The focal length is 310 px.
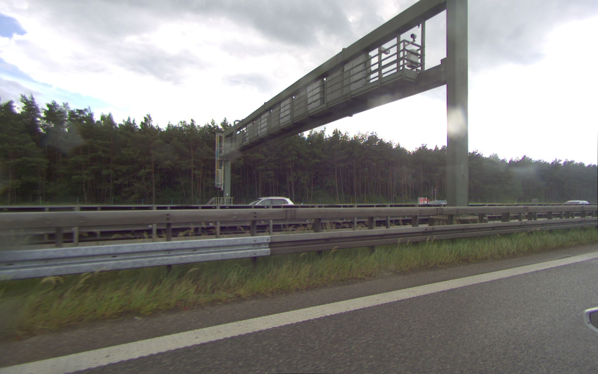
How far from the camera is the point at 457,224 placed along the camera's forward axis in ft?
24.3

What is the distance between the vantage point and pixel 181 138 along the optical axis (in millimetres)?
46822

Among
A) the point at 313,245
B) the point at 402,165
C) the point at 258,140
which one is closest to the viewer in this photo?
the point at 313,245

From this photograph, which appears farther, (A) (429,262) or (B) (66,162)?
(B) (66,162)

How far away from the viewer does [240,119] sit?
27.8 meters

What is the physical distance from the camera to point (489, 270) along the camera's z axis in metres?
6.23

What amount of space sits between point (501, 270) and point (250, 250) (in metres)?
4.86

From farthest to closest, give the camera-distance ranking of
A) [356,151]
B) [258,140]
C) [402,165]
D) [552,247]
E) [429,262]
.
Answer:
[402,165]
[356,151]
[258,140]
[552,247]
[429,262]

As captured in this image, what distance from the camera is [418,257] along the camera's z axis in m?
6.19

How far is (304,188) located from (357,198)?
40.9 ft

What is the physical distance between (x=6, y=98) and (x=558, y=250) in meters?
58.5

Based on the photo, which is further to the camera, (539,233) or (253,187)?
(253,187)

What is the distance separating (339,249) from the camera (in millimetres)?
6229

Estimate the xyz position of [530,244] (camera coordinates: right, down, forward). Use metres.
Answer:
(6.07, 1.42, 8.13)

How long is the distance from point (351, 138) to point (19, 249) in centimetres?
5706

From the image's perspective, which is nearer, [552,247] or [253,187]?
[552,247]

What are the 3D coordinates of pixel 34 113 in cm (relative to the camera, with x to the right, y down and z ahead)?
(-3725, -1011, 4278)

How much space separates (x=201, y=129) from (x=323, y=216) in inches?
1799

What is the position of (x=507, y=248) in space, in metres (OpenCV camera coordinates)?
(5.07, 1.41, 7.54)

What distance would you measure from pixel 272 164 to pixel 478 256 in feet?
181

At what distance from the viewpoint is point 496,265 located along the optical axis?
641 centimetres

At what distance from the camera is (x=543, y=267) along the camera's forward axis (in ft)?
21.0

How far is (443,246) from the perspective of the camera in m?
6.94
